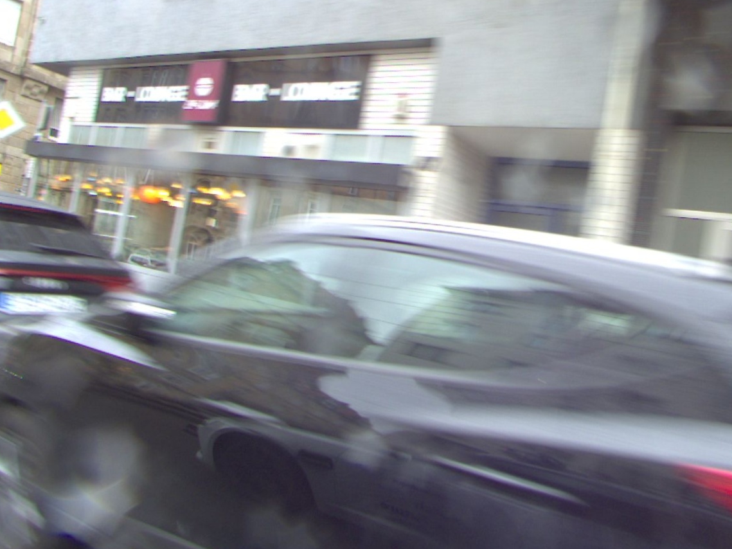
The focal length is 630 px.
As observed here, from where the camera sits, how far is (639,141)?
6.22 meters

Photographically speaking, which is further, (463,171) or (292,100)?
(292,100)

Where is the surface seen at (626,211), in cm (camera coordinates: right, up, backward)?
(269, 63, -622)

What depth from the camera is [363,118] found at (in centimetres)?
870

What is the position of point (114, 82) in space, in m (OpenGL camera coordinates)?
(-4.56, 3.41, -12.68)

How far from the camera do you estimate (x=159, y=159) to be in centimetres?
1078

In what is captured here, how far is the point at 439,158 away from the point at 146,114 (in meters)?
6.61

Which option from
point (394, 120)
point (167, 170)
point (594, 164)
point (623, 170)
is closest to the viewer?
point (623, 170)

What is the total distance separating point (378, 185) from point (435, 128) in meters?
1.01

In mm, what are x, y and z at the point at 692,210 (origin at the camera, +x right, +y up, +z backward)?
(3445, 656, -6274)

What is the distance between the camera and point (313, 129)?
9.34 metres

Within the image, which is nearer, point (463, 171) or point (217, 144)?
point (463, 171)

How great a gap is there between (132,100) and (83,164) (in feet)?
4.81

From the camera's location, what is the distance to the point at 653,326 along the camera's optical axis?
155 centimetres

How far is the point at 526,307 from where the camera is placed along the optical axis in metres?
1.53

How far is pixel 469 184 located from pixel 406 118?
3.78 ft

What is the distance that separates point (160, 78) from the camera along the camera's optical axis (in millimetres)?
11884

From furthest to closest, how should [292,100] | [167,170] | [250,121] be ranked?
[167,170] → [250,121] → [292,100]

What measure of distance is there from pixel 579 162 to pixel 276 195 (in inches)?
170

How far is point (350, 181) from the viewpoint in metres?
8.20

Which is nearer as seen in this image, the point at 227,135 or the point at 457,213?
the point at 457,213

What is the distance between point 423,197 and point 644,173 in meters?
2.61

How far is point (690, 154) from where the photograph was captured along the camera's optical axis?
21.2 ft
